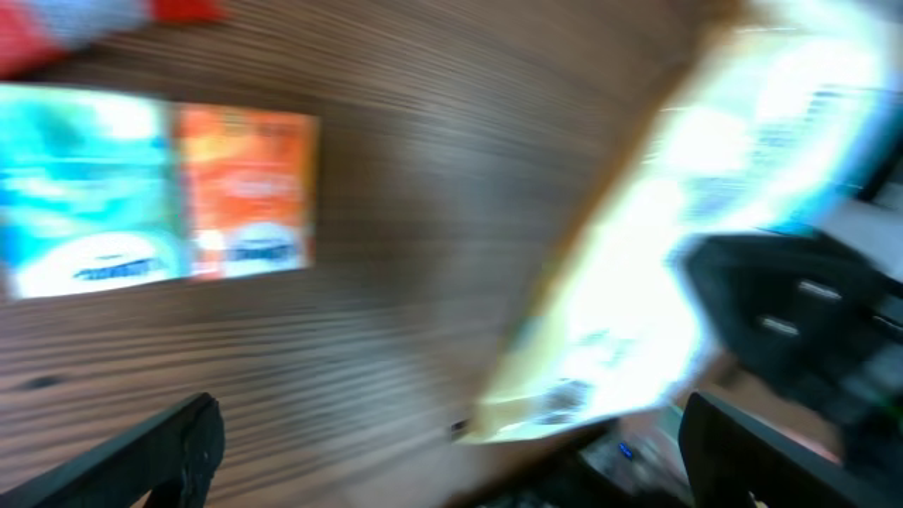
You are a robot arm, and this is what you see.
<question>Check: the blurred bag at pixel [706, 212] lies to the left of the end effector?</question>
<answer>No.</answer>
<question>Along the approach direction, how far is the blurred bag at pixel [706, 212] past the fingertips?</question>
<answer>8.7 centimeters.</answer>
